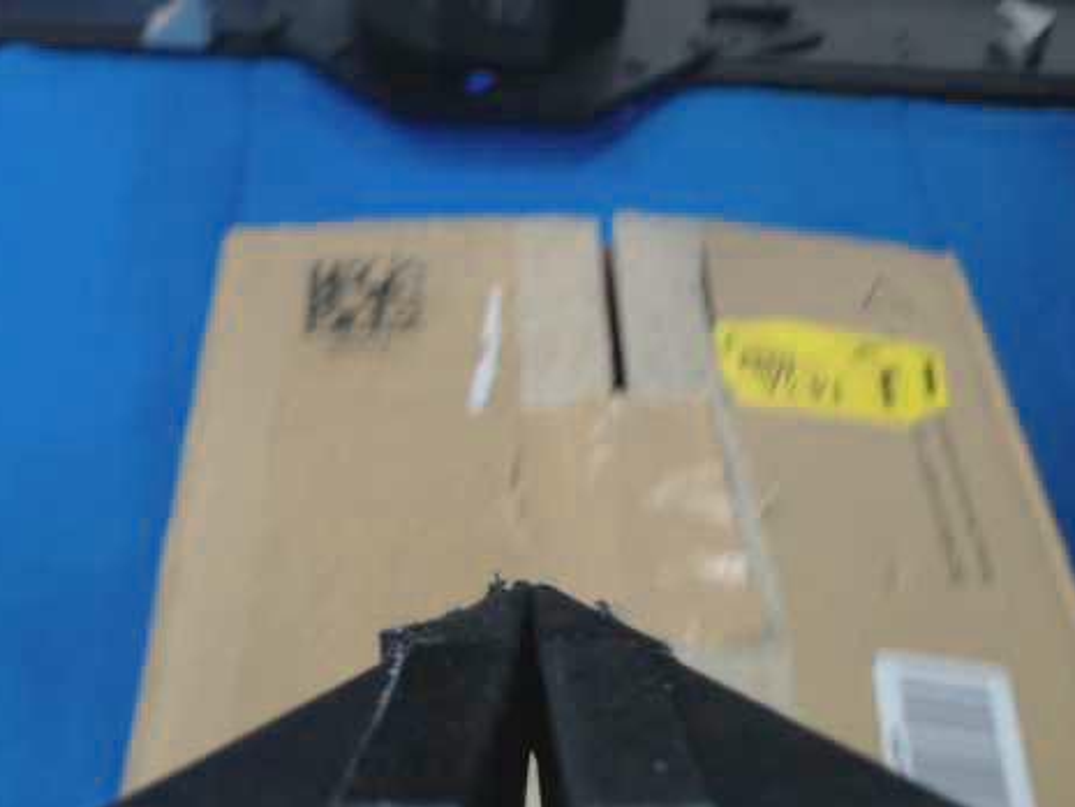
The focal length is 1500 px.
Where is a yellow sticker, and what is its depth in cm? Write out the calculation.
Position in the image: (777, 364)
Endpoints: (718, 355), (945, 386)
Apparent size = √((945 − 718)² + (386 − 355)²) = 229 px
Real size ≈ 6.0 cm
Depth = focal length × real size ÷ apparent size = 1500 × 6.0 ÷ 229 = 39.3 cm
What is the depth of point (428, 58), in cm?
66.4
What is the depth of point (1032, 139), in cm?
69.5
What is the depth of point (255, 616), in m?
0.323
